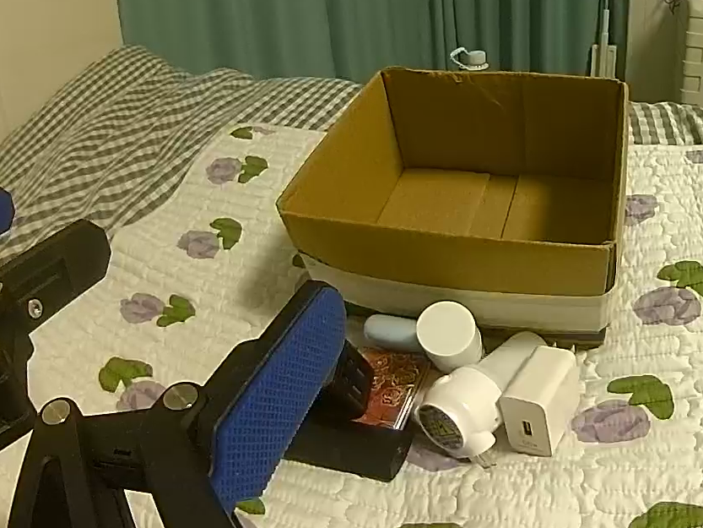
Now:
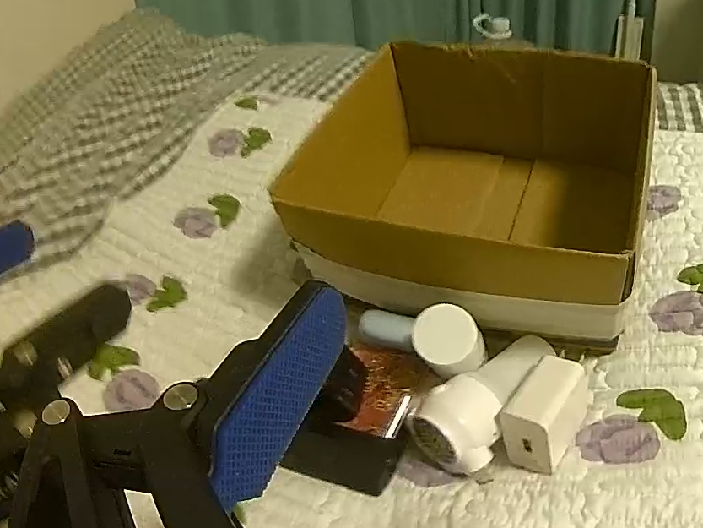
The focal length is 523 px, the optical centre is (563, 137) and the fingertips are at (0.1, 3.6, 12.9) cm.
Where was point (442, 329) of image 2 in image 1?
[442, 324]
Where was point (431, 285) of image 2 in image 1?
[430, 286]
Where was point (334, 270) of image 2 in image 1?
[337, 277]
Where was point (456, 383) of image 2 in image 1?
[457, 375]
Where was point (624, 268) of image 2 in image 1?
[607, 258]
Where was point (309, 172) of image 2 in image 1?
[309, 190]
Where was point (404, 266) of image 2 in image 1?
[404, 270]
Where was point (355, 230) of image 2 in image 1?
[356, 235]
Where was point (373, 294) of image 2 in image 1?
[375, 299]
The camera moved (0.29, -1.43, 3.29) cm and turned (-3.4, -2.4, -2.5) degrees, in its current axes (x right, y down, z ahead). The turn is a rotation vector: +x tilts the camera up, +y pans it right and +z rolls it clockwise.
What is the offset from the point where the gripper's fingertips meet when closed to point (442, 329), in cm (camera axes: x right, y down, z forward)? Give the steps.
In image 1: (442, 324)
Lens distortion: noticeable, but triangulation still works here
Without the rotation = (442, 324) rotated by (3.4, 2.4, 2.5) degrees = (460, 283)
Disparity in y = 283 − 329 = -46 px
Pixels from centre = 283 − 137 = 146 px
Depth = (focal length × move down − pixels from centre × move ahead) / disparity = (523 × (-1.43) − 146 × 3.29) / (-46) = (-747.89 − 480.34) / (-46) = -1228.23 / (-46) = 26.7 cm
Right of the camera ≈ -6.7 cm
Down from the camera ≈ 10.5 cm
Offset = (right, down, depth) − fingertips = (-6.7, 10.5, 26.7) − (0.1, 3.6, 12.9) = (-6.8, 6.9, 13.8) cm
Between the fingers? no
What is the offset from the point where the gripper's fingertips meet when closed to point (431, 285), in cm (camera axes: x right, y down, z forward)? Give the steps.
In image 1: (430, 286)
Lens distortion: small
Without the rotation = (430, 286) rotated by (3.4, 2.4, 2.5) degrees = (449, 246)
Disparity in y = 246 − 285 = -39 px
Pixels from centre = 246 − 137 = 109 px
Depth = (focal length × move down − pixels from centre × move ahead) / disparity = (523 × (-1.43) − 109 × 3.29) / (-39) = (-747.89 − 358.61) / (-39) = -1106.5 / (-39) = 28.4 cm
Right of the camera ≈ -7.6 cm
Down from the camera ≈ 8.6 cm
Offset = (right, down, depth) − fingertips = (-7.6, 8.6, 28.4) − (0.1, 3.6, 12.9) = (-7.7, 5.0, 15.5) cm
Between the fingers? no
